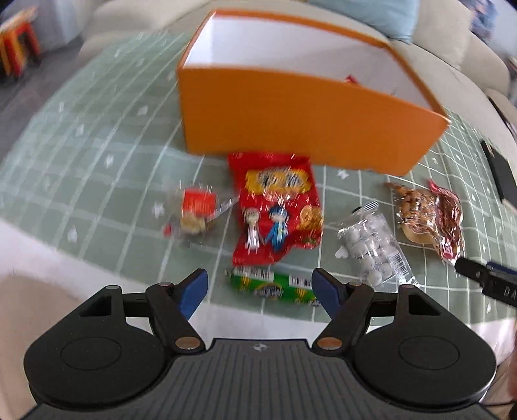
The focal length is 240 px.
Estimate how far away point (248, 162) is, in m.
0.242
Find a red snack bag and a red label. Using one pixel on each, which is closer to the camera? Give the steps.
Red snack bag: at (279, 202), depth ≈ 21.7 cm
Red label: at (198, 202), depth ≈ 18.7 cm
Depths: 18.7 < 21.7
Closer to the camera: red label
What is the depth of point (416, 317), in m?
0.063
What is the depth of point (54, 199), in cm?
21.0
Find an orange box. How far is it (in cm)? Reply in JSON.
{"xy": [262, 80], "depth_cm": 17.2}
